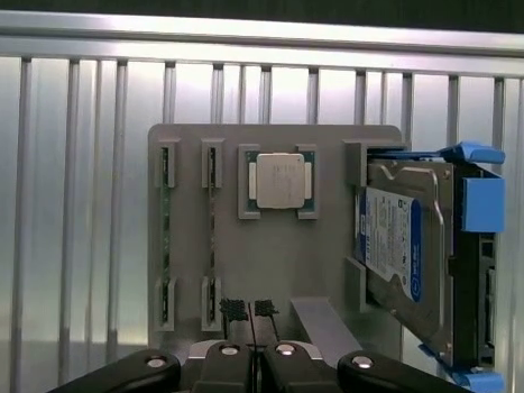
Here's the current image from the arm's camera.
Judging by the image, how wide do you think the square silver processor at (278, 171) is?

4.0 cm

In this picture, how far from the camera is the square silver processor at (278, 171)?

34.7 cm

